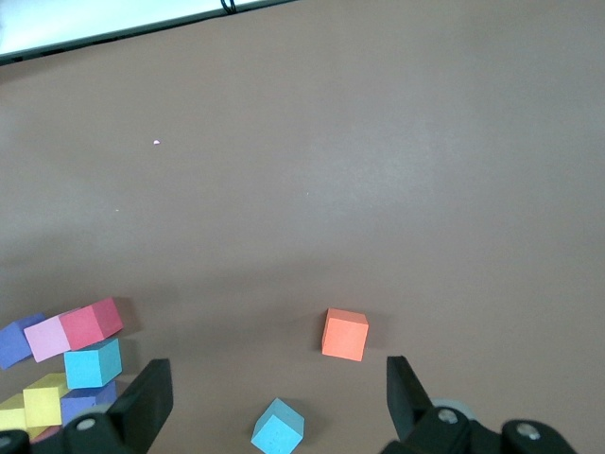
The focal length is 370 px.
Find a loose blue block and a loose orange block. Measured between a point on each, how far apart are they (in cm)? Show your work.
Loose blue block: pixel (279, 427), depth ~ 57.5 cm
Loose orange block: pixel (345, 336), depth ~ 56.3 cm
Gap across the image ~ 18.0 cm
Depth gap = 57.5 - 56.3 = 1.2 cm
Straight-line distance = sqrt(gap across the image**2 + depth gap**2) = sqrt(18.0**2 + 1.2**2) = 18.0 cm
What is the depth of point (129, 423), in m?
0.114
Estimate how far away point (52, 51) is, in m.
0.636
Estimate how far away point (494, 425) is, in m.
0.616
